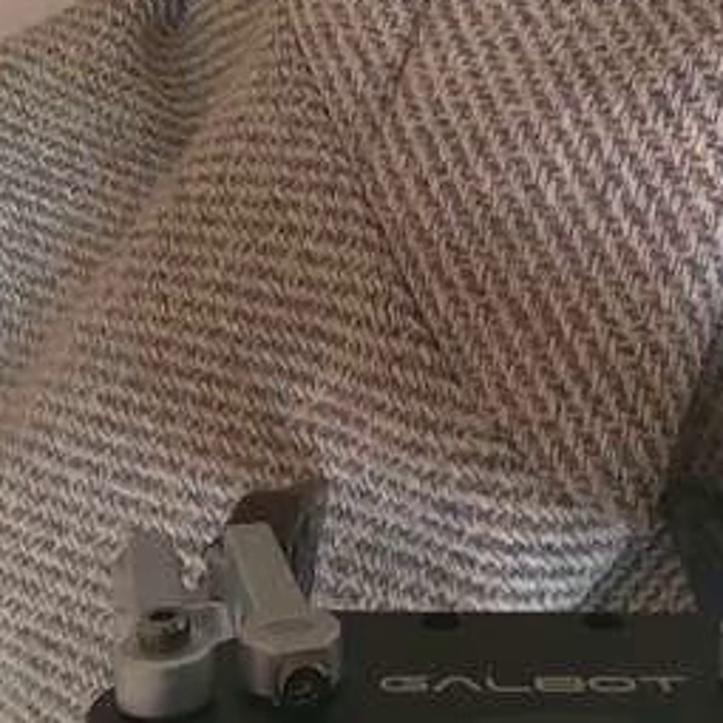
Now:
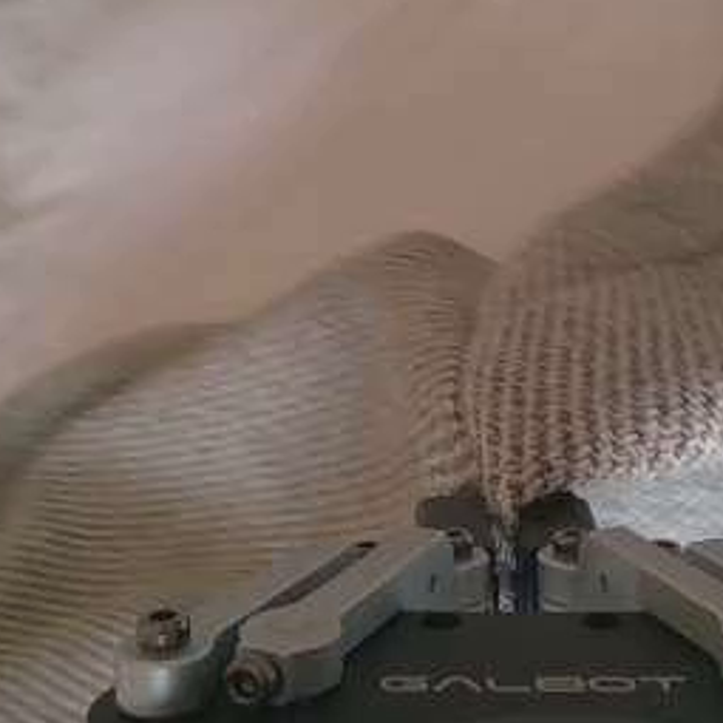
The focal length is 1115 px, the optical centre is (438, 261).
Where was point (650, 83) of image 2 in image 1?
out of view
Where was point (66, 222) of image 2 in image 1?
out of view
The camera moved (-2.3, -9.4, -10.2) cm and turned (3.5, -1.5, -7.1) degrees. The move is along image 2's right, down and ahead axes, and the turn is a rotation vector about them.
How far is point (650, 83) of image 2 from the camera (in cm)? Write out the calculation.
Match in image 1: out of view, so can't triangulate
Depth by eye ≈ 48.9 cm
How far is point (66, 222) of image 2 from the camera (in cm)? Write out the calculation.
Match in image 1: out of view, so can't triangulate
Depth by eye ≈ 69.6 cm
